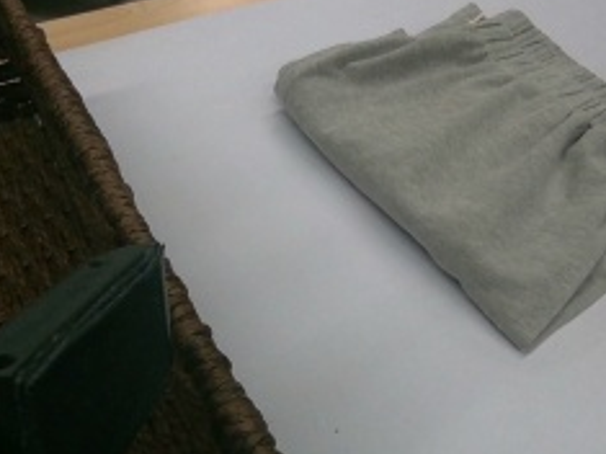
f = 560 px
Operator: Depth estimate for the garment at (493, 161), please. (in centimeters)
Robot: Roughly 30.7cm
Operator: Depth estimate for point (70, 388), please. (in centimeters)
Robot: Roughly 6.8cm
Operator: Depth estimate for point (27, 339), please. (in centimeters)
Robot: Roughly 6.7cm
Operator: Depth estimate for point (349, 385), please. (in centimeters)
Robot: Roughly 23.6cm
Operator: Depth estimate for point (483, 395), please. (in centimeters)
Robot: Roughly 22.8cm
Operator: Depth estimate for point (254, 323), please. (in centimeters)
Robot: Roughly 26.0cm
